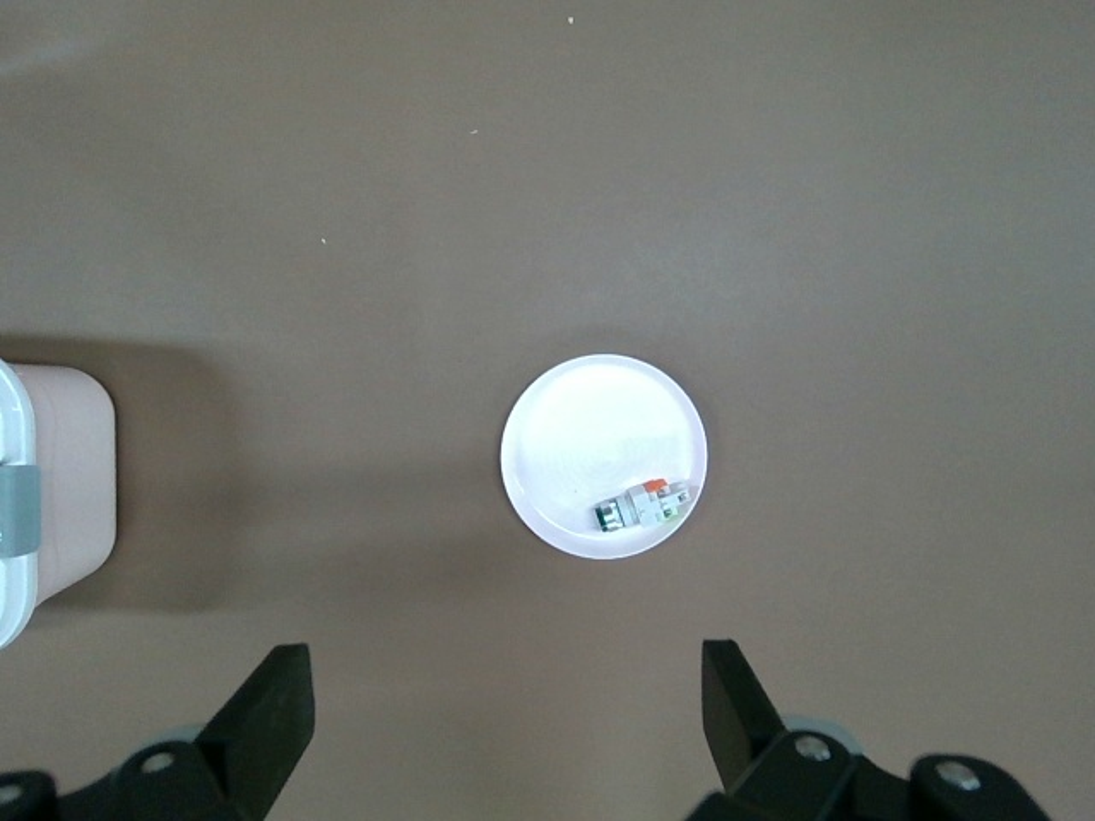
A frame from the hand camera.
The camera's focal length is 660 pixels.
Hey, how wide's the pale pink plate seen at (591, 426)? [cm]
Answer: I'd put it at 18.6 cm.
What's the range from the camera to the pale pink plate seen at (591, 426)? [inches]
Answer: Around 23.7 in.
